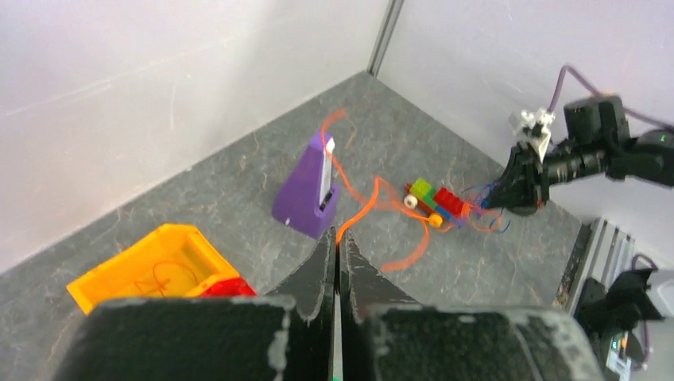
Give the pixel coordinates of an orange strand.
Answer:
(369, 203)

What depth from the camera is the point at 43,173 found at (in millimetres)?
454

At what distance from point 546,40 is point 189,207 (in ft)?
2.64

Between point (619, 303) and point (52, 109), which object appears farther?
point (619, 303)

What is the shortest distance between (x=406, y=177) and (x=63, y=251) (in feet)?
2.13

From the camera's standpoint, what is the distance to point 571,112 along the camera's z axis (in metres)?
0.52

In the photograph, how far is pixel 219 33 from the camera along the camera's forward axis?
53.3 centimetres

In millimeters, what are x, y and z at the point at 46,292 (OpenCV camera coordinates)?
(-428, 148, 490)

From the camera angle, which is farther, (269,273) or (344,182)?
(344,182)

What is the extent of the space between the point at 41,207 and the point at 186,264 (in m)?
0.21

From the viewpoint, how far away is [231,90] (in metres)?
0.63

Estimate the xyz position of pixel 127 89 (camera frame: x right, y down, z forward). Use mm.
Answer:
(-299, -141, 473)

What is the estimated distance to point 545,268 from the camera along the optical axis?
2.378 ft

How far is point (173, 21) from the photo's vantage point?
1.514ft

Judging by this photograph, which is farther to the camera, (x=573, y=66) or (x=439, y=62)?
(x=439, y=62)

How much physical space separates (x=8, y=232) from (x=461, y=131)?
0.94m

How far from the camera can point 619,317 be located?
1.901 ft

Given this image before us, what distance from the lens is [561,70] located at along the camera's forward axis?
0.74 metres
